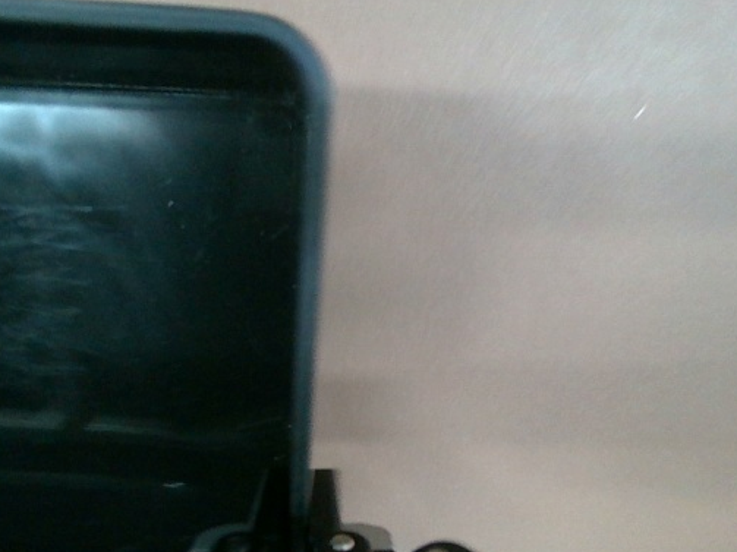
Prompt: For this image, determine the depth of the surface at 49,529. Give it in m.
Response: roughly 0.207 meters

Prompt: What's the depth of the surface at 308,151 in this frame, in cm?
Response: roughly 11.9 centimeters

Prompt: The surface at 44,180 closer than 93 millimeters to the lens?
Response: no

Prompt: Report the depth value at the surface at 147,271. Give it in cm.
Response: roughly 19.4 centimeters

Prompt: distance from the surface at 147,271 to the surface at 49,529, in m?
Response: roughly 0.110 meters

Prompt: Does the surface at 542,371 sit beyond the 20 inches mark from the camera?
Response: no

